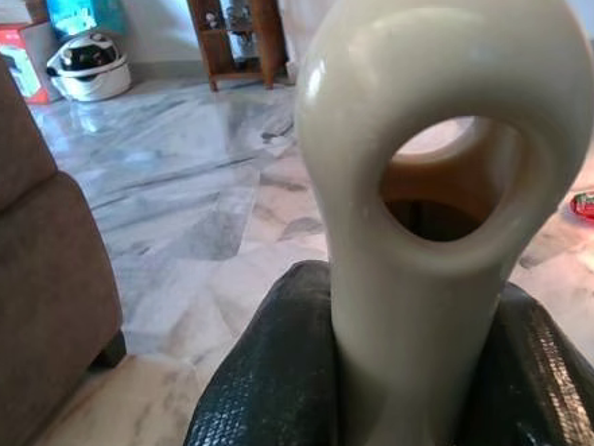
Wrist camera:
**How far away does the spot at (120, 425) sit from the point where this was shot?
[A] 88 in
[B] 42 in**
[B]

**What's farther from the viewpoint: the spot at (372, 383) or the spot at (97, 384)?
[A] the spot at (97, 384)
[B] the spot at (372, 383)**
[A]

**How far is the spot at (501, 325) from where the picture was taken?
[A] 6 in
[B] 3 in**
[B]

